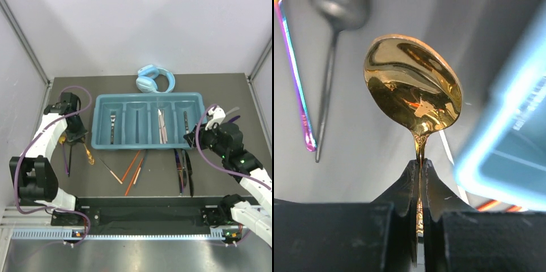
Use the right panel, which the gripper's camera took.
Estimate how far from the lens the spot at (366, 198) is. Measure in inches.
12.8 inches.
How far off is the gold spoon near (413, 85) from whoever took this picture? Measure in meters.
I'd estimate 0.115 meters.
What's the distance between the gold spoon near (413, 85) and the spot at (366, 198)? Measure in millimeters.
Straight line: 248 millimeters.
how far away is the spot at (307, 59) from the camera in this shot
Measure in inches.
It's about 8.3 inches away.
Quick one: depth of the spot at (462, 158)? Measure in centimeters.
Maybe 16.4 centimeters.
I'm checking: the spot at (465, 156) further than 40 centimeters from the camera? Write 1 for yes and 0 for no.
0
